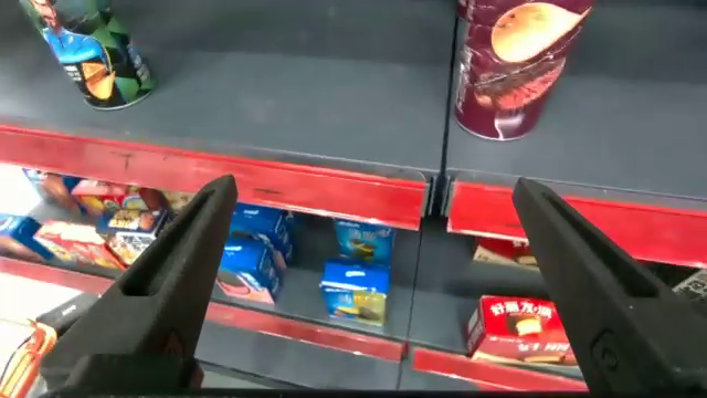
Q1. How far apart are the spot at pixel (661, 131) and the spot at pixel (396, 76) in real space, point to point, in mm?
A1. Around 225 millimetres.

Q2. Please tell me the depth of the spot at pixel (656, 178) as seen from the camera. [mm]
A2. Its depth is about 251 millimetres.

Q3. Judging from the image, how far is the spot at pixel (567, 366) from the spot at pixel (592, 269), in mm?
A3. approx 576 millimetres

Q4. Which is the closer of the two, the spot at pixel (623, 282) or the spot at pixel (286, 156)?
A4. The spot at pixel (623, 282) is the nearer one.

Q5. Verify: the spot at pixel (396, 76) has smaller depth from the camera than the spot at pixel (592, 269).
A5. No

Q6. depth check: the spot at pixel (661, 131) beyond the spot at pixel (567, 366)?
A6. No

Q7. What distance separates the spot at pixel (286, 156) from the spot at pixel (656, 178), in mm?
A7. I'd say 275 millimetres.

